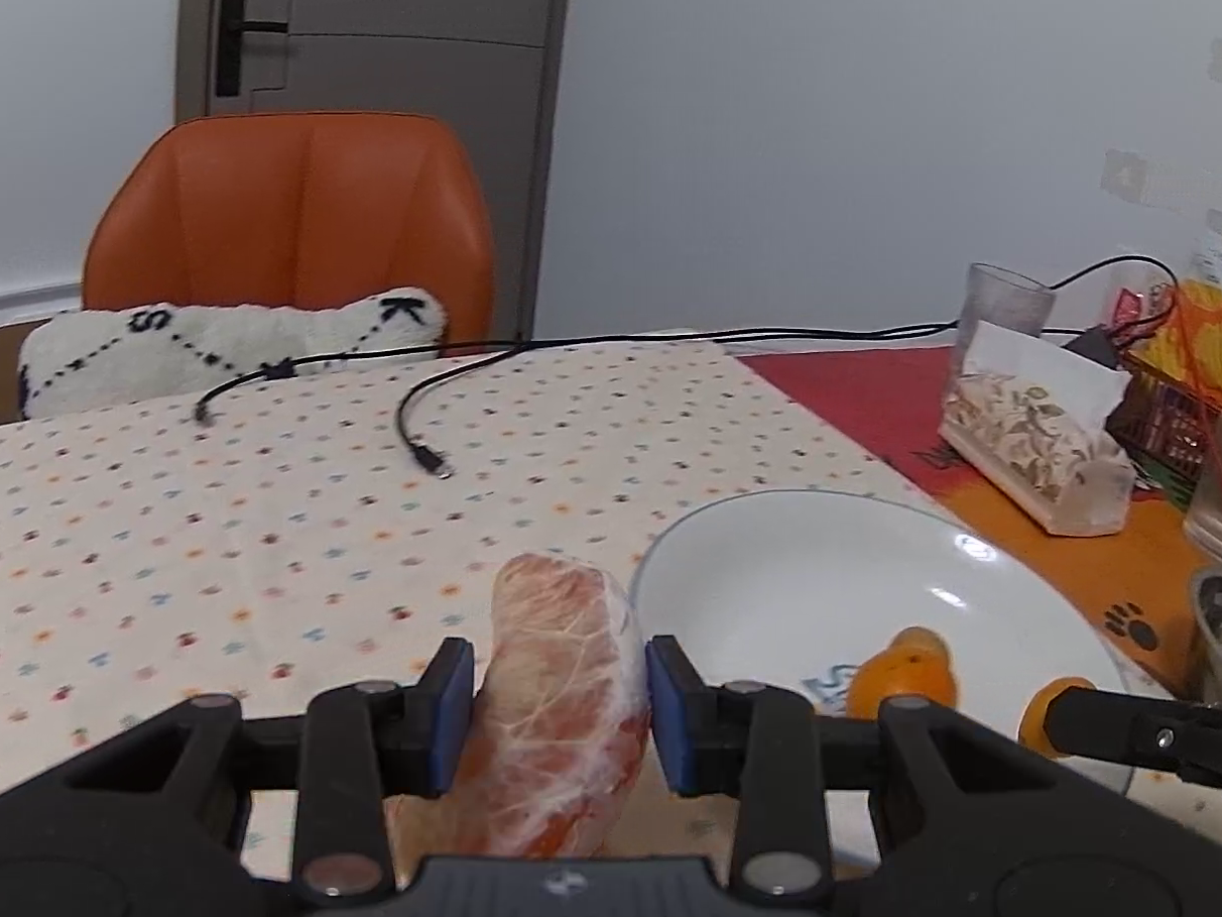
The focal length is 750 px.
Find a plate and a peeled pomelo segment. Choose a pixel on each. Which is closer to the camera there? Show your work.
Plate: at (781, 587), depth ≈ 31.1 cm
Peeled pomelo segment: at (552, 756), depth ≈ 12.0 cm
Depths: 12.0 < 31.1
Closer to the camera: peeled pomelo segment
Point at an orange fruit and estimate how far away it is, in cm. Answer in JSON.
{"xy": [904, 669], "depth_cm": 23.2}
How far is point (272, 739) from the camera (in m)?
0.093
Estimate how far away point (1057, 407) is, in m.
0.415
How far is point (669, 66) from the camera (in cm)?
127.5
